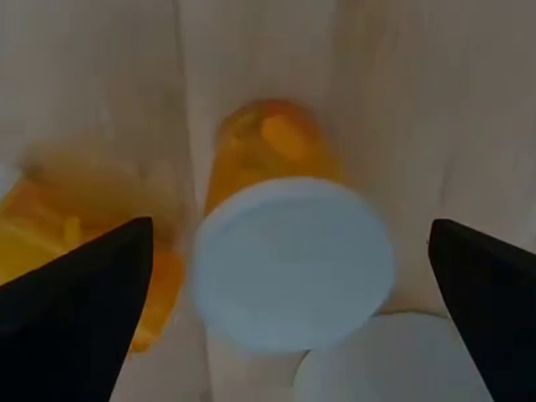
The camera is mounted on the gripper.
How far are you from the white cap @ (x=291, y=256)? Measure from the fingertips. Give it in centimeters.
=> 2.0
